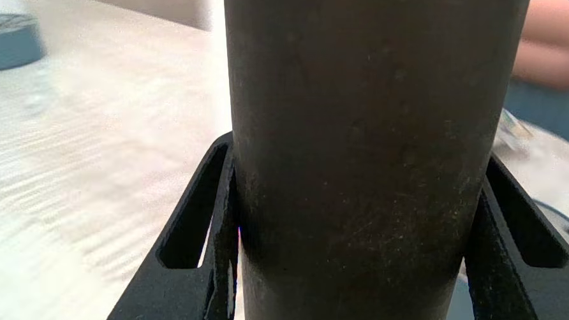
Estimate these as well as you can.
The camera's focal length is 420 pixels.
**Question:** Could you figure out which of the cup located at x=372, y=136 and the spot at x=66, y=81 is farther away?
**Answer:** the spot at x=66, y=81

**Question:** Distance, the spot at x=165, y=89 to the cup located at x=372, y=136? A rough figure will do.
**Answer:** roughly 63 centimeters

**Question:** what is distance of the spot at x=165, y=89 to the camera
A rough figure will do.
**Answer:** roughly 65 centimeters

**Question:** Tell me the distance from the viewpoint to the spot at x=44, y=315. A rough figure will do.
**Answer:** roughly 32 centimeters

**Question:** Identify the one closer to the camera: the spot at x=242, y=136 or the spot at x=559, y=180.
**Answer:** the spot at x=242, y=136

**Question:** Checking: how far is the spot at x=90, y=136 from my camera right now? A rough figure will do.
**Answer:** roughly 54 centimeters

